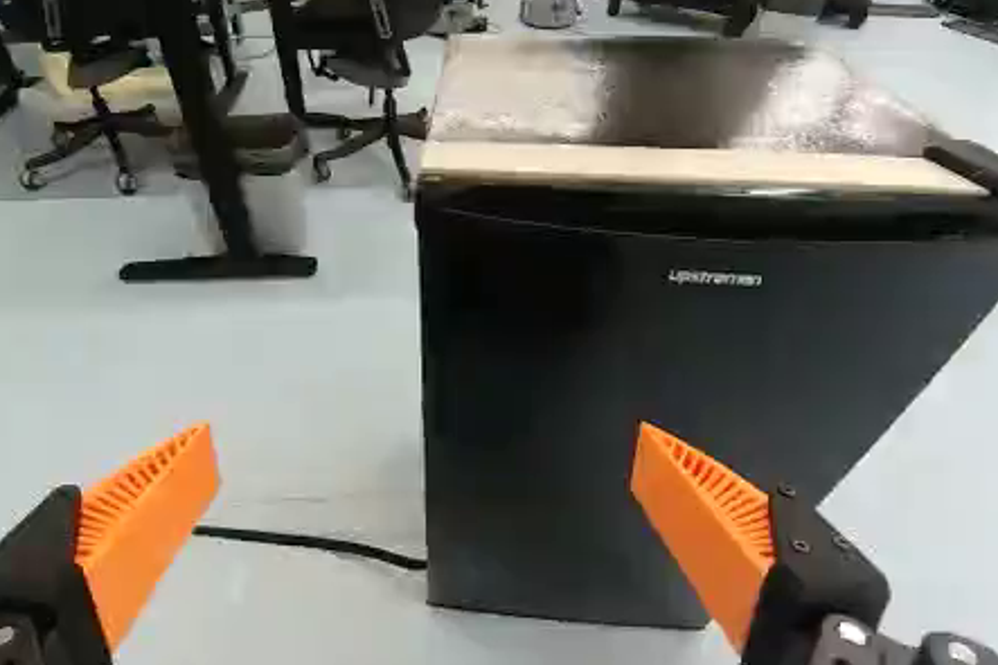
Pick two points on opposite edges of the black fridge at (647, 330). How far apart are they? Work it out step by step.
Actual span ≈ 45.8 cm
Edges: (419, 333), (975, 328)
Span in the image = √((975 − 419)² + (333 − 328)²) = 556 px
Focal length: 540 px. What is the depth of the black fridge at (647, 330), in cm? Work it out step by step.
Distance from the camera = focal length × actual span ÷ span in the image = 540 × 45.8 ÷ 556 = 44.5 cm
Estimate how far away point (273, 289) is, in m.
1.499
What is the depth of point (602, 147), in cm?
44.6
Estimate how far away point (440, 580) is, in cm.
82.9
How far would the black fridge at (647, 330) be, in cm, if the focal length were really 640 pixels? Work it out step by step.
Distance from the camera = focal length × actual span ÷ span in the image = 640 × 45.8 ÷ 556 = 52.7 cm
